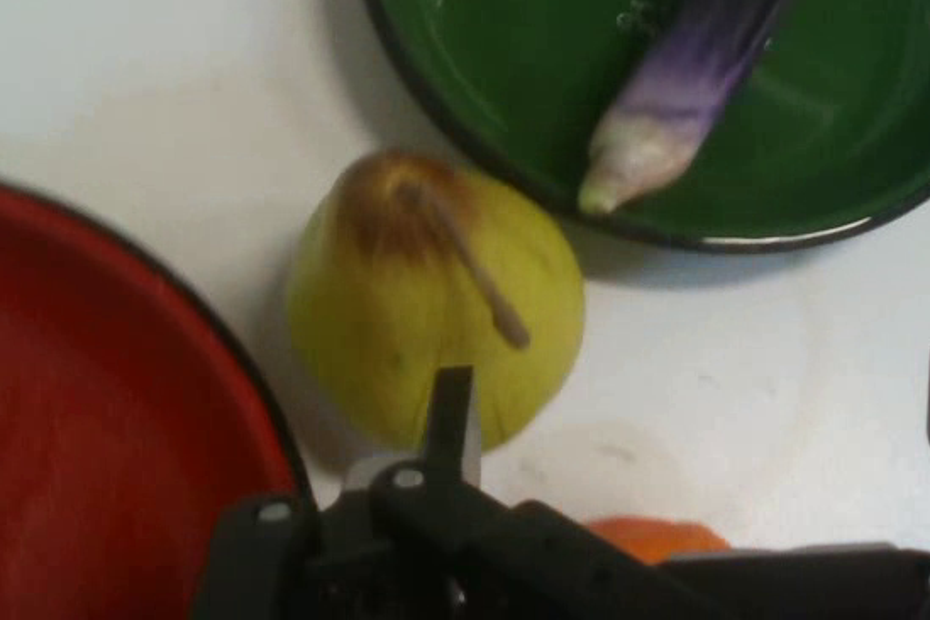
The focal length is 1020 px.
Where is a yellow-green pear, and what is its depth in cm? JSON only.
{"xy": [432, 298], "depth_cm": 22.4}
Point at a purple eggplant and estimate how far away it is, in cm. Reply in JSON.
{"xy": [729, 27], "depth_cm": 31.2}
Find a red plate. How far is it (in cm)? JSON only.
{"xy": [87, 449], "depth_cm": 27.6}
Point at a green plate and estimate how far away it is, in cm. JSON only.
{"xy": [475, 11], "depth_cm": 34.0}
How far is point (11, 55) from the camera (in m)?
0.318
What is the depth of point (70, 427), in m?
0.277
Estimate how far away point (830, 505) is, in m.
0.299
